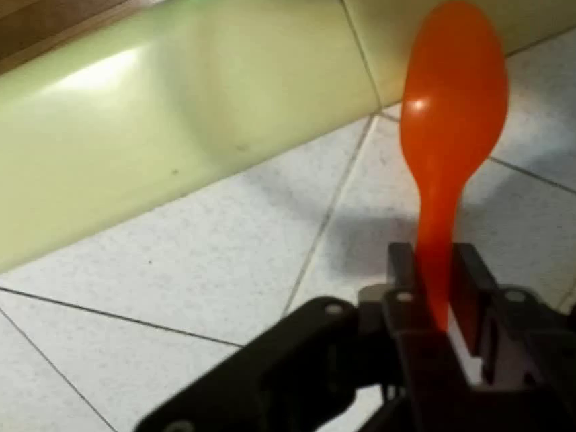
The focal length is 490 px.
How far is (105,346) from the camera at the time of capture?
7.85 inches

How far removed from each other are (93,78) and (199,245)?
6.3cm

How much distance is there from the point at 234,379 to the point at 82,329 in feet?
0.396

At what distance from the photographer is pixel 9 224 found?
0.170 m

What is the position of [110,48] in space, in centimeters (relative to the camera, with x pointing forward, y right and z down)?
(14.9, -5.0, -4.8)

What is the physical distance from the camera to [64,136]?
0.517 feet

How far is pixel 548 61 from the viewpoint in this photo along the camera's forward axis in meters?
0.153

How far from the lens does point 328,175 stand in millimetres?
169

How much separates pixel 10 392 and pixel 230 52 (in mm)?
164

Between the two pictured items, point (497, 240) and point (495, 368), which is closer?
point (495, 368)

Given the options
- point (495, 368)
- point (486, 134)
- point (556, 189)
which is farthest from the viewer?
point (556, 189)

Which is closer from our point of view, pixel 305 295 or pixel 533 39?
pixel 533 39

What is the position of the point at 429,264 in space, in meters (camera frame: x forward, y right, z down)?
(0.154, 0.045, 0.016)

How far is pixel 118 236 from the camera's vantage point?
17.8 centimetres

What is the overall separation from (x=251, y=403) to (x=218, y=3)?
0.108 meters

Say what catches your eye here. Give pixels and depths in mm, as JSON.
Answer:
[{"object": "orange spoon", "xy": [453, 90], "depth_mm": 135}]

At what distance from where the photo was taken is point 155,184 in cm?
16.4

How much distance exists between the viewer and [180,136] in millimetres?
158
